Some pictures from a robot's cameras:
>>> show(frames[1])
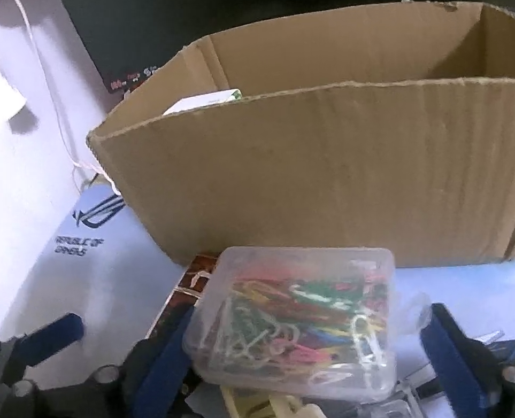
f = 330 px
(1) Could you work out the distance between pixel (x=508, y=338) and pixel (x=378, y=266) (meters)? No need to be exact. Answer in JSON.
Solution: {"estimate_m": 0.08}
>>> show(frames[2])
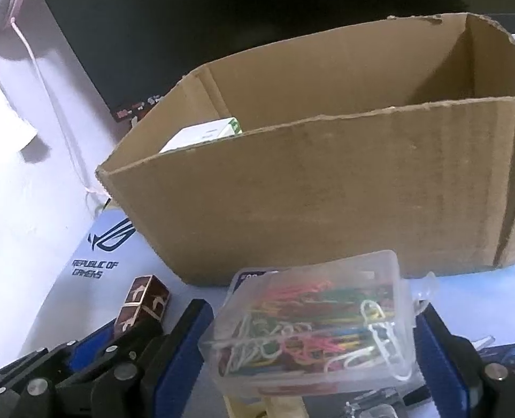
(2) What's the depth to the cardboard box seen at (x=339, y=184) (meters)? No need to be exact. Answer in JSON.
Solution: {"estimate_m": 0.13}
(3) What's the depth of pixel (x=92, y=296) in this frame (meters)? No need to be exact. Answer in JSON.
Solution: {"estimate_m": 0.27}
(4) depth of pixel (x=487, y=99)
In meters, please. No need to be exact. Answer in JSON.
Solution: {"estimate_m": 0.08}
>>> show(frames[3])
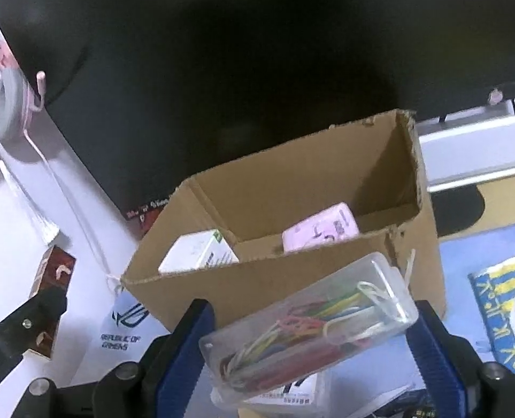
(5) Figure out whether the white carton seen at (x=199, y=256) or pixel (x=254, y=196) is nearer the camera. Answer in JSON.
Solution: {"estimate": "white carton seen at (x=199, y=256)"}
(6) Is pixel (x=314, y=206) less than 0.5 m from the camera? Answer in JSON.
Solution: {"estimate": true}
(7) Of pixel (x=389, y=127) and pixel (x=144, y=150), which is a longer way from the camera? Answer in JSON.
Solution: {"estimate": "pixel (x=144, y=150)"}
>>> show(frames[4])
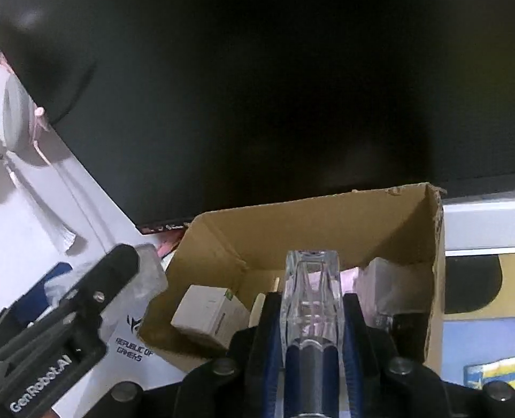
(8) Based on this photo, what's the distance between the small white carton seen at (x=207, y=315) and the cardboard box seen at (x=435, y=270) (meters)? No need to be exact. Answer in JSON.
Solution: {"estimate_m": 0.18}
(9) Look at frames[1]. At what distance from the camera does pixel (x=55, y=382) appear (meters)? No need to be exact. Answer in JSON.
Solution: {"estimate_m": 0.17}
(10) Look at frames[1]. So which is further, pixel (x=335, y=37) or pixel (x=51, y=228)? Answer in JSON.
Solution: {"estimate": "pixel (x=51, y=228)"}
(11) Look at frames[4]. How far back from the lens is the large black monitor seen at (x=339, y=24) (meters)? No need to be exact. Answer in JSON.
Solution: {"estimate_m": 0.17}
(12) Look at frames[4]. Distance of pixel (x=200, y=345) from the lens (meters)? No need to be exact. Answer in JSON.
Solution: {"estimate_m": 0.28}
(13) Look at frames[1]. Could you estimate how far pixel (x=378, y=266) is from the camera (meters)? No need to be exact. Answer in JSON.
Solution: {"estimate_m": 0.11}
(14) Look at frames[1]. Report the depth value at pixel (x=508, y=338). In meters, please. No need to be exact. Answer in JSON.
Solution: {"estimate_m": 0.11}
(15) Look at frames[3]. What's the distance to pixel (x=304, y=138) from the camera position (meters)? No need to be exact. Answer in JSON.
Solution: {"estimate_m": 0.29}
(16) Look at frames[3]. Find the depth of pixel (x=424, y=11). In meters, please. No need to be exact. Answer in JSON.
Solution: {"estimate_m": 0.20}
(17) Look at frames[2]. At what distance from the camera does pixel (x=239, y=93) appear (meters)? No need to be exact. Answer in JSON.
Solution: {"estimate_m": 0.27}
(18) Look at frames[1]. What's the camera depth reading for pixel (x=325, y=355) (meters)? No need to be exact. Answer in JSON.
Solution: {"estimate_m": 0.09}
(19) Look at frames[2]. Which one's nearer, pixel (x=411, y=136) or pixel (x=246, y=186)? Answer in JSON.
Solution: {"estimate": "pixel (x=411, y=136)"}
